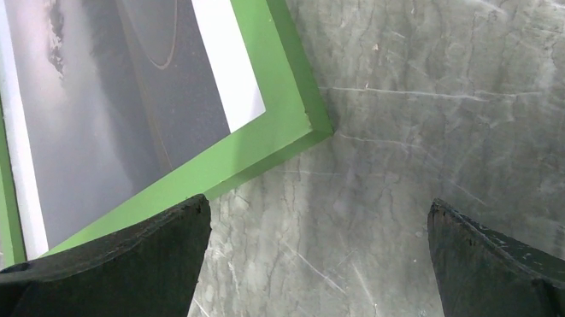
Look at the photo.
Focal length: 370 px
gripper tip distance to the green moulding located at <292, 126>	4 cm.
